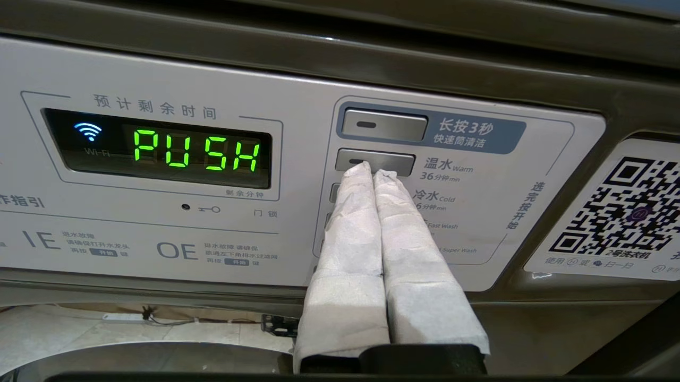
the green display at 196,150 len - 7.1cm.
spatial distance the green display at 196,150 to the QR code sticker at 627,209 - 18.5cm.
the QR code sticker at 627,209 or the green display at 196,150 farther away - The QR code sticker.
